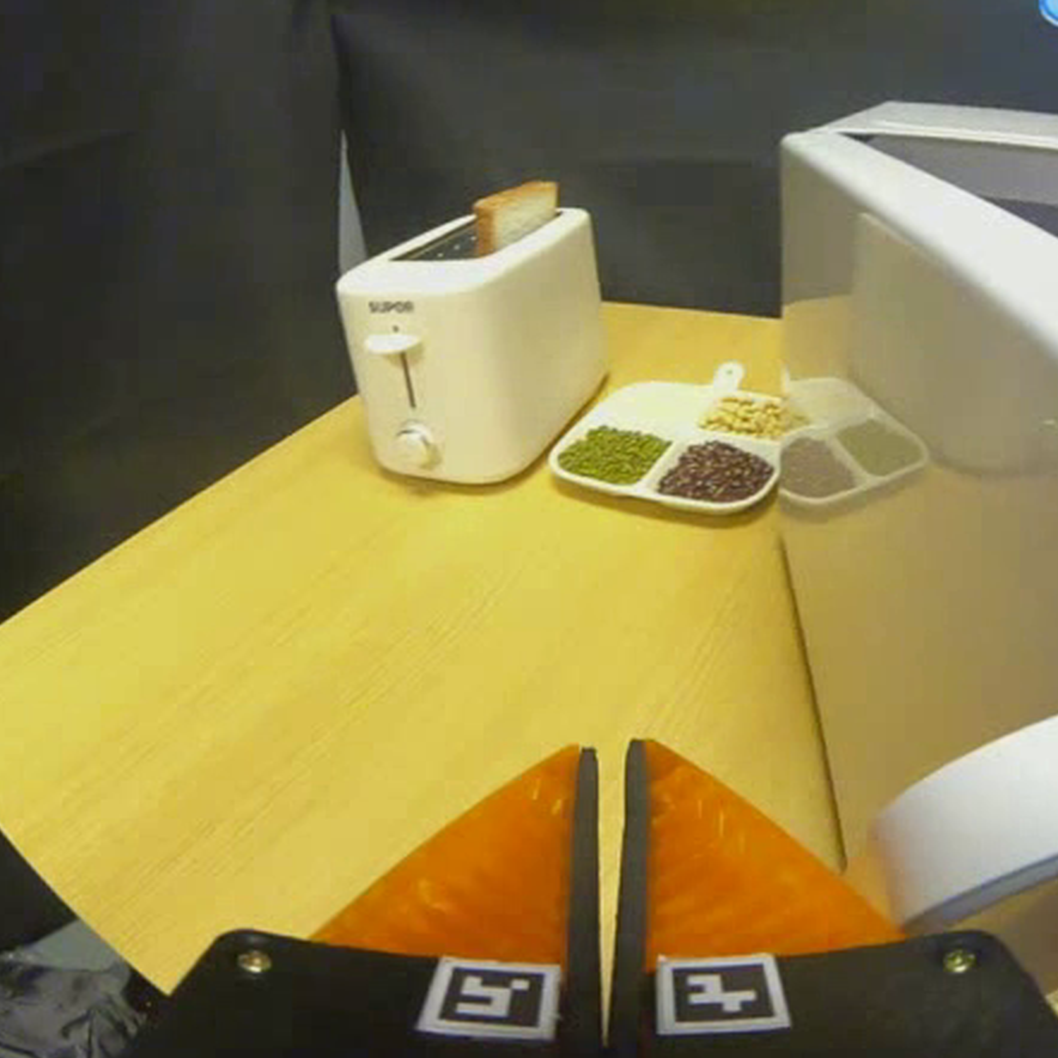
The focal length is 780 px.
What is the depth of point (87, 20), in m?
0.56
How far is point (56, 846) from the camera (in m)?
0.25
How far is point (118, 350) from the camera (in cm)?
73.7
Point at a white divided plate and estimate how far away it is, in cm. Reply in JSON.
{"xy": [657, 408], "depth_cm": 61.0}
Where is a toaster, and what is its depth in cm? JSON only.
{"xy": [475, 341], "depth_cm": 48.1}
